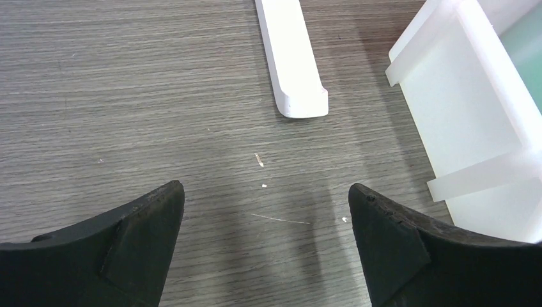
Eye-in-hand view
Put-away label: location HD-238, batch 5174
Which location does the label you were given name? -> Location HD-238
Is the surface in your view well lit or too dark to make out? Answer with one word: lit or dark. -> Lit
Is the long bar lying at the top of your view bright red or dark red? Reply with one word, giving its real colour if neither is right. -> White
depth check: pixel (523,61) beyond pixel (457,133)? Return a boolean. -> True
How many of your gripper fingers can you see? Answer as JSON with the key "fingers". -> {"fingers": 2}
